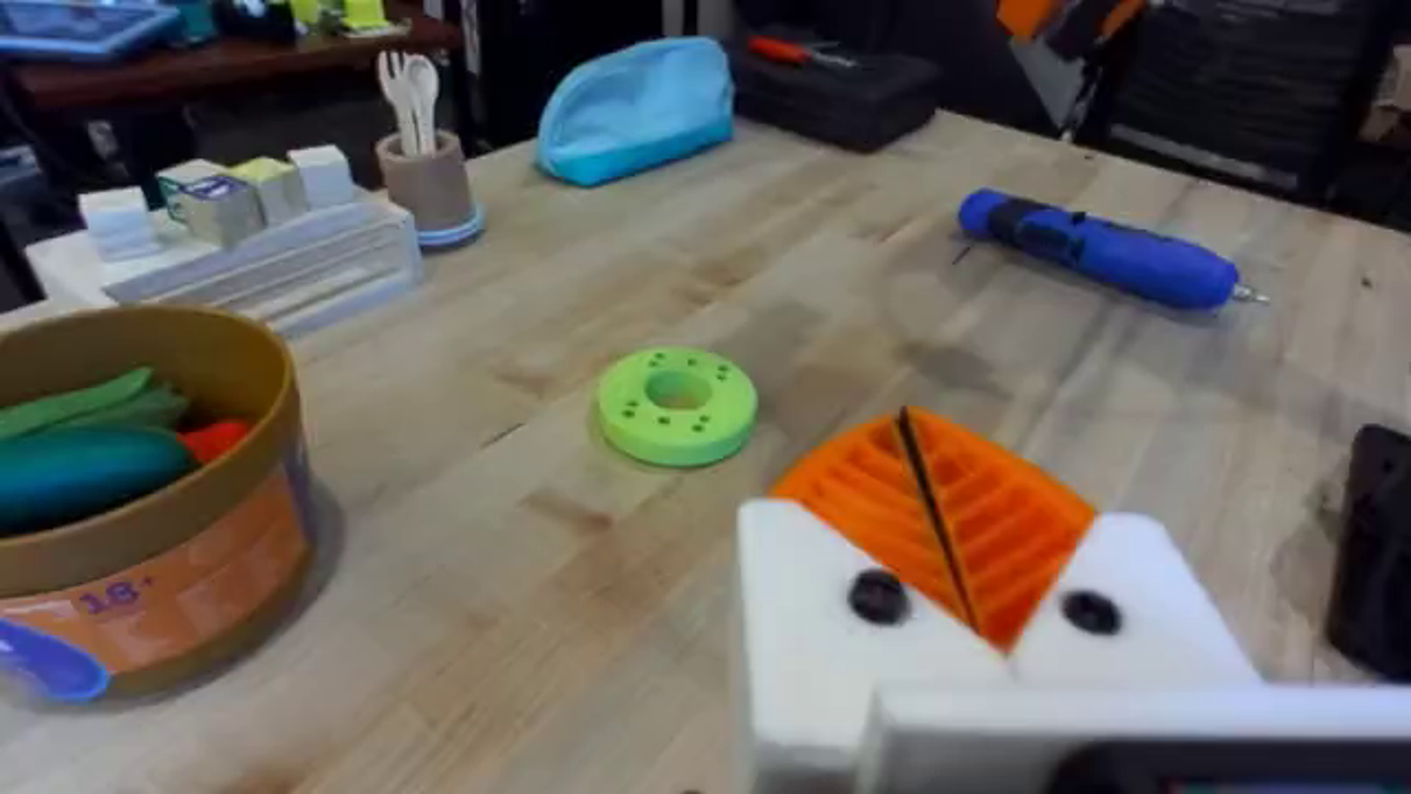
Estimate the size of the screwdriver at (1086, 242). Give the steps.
Physical size: about 23.5 cm
Edges: (964, 202), (1261, 301)
Size in pixels = sqrt((1261 - 964)^2 + (301 - 202)^2) = 313 px
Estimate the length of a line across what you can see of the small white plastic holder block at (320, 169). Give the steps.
Physical size: about 3.5 cm
Edges: (315, 149), (330, 204)
Size in pixels = sqrt((330 - 315)^2 + (204 - 149)^2) = 57 px
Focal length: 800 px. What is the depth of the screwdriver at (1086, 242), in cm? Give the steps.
Depth = focal length * physical size / size in pixels = 800 * 23.5 / 313 = 60.1 cm
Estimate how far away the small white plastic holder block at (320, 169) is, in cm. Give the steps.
Depth = focal length * physical size / size in pixels = 800 * 3.5 / 57 = 49.1 cm
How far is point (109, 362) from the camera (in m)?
0.339
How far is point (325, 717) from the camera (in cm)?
30.1
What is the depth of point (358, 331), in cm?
50.5
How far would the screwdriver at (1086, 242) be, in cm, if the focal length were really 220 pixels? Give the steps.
Depth = focal length * physical size / size in pixels = 220 * 23.5 / 313 = 16.5 cm
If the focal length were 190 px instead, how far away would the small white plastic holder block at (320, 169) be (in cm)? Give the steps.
Depth = focal length * physical size / size in pixels = 190 * 3.5 / 57 = 11.7 cm
